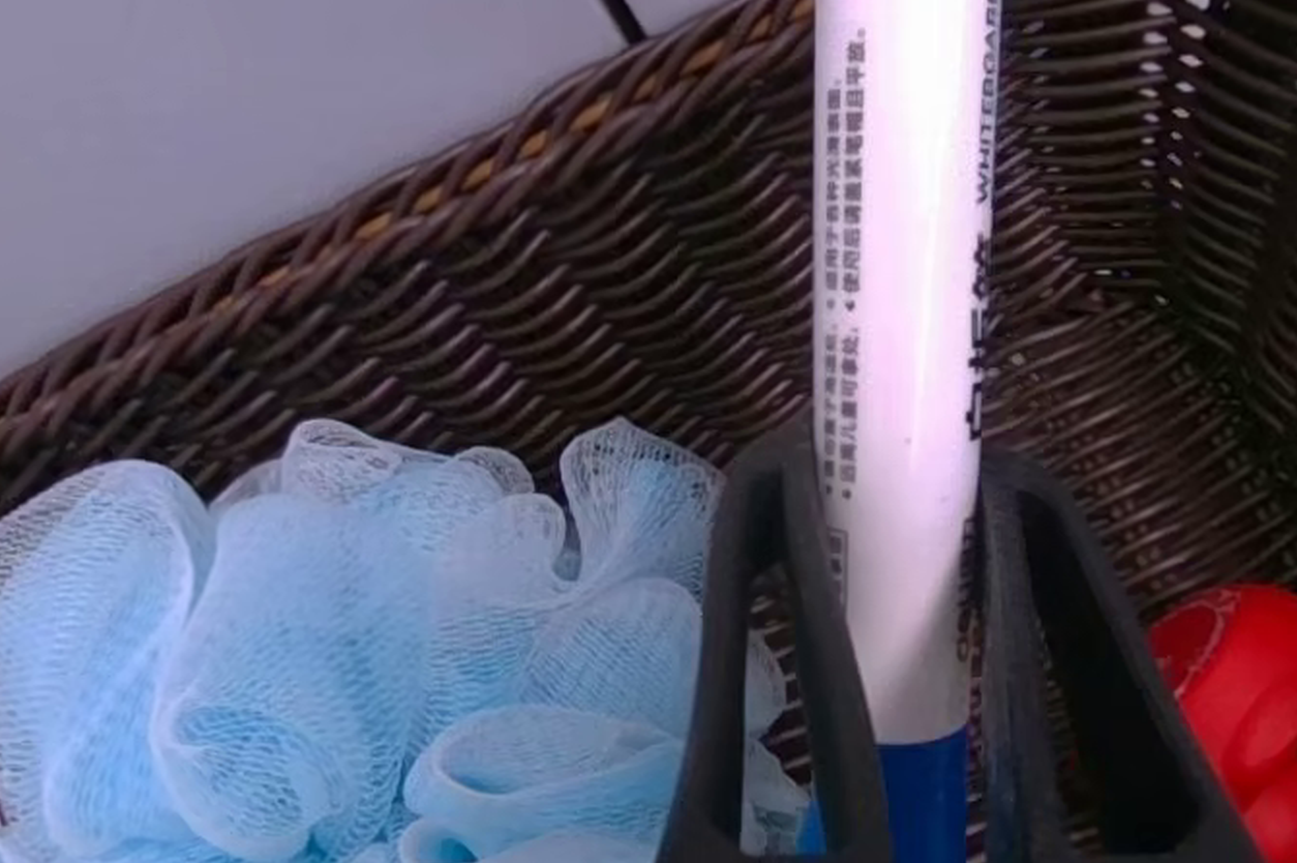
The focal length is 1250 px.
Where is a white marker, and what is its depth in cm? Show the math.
Location: (904, 198)
Edge pixels: (814, 434), (979, 440)
Apparent size = sqrt((979 - 814)**2 + (440 - 434)**2) = 165 px
Physical size ~ 1.4 cm
Depth = focal length * physical size / apparent size = 1250 * 1.4 / 165 = 10.6 cm
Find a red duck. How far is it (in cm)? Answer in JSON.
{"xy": [1259, 699], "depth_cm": 19.1}
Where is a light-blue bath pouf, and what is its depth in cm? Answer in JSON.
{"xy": [295, 742], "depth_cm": 16.4}
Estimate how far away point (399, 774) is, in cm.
16.9
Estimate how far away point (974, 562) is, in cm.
11.1
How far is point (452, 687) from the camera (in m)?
0.17
